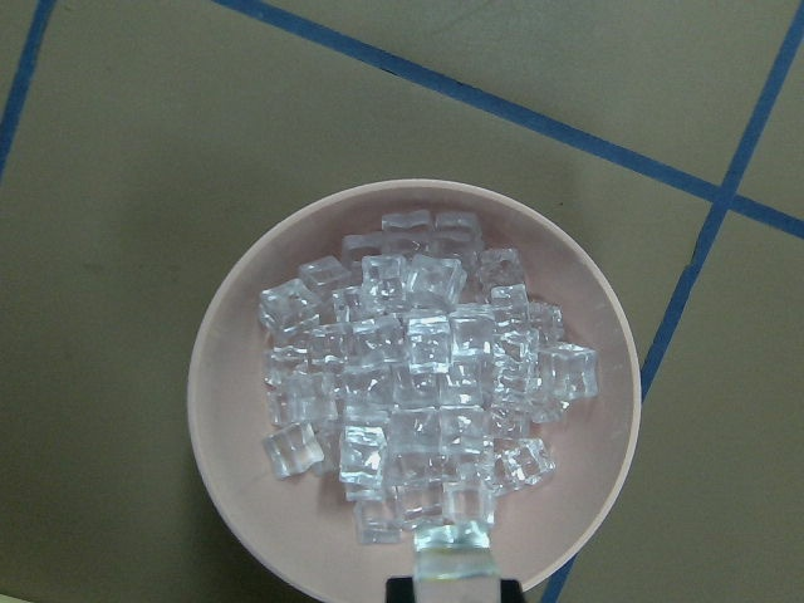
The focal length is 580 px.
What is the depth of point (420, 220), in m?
0.287
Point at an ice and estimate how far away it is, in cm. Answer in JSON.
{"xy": [294, 451], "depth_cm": 31.1}
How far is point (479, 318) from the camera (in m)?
0.288
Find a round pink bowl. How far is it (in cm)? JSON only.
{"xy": [294, 524], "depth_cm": 30.6}
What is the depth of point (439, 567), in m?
0.148
